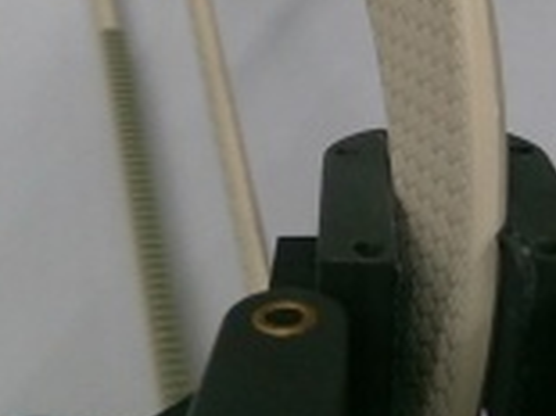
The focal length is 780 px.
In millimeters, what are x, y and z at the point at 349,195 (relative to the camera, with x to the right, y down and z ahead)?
(8, -2, 90)

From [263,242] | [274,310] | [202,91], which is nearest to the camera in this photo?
[274,310]

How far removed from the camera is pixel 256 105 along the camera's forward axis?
0.202 metres

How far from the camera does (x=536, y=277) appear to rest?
73 millimetres

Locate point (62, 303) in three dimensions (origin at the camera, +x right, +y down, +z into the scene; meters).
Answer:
(-0.049, 0.022, 0.187)

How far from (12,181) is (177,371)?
0.221 feet

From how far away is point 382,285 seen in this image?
0.078m

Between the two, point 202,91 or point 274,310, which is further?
point 202,91

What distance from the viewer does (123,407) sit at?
0.570 feet

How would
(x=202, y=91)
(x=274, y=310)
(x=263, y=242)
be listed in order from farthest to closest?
1. (x=202, y=91)
2. (x=263, y=242)
3. (x=274, y=310)

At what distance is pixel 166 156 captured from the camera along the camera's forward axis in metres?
0.199

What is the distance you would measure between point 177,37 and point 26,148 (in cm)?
4.9

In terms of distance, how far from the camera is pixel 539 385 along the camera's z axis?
0.246 ft

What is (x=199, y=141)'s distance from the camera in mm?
200

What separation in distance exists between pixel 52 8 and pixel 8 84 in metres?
0.026

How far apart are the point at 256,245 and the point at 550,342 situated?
4.50 inches

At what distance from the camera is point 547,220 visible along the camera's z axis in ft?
0.264

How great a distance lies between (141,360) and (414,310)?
0.340ft

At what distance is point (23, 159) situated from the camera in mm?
205

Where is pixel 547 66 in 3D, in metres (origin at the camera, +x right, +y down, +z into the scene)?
(0.069, -0.036, 0.193)

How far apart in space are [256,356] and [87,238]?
132 millimetres

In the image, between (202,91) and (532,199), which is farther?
(202,91)

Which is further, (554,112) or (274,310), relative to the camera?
(554,112)
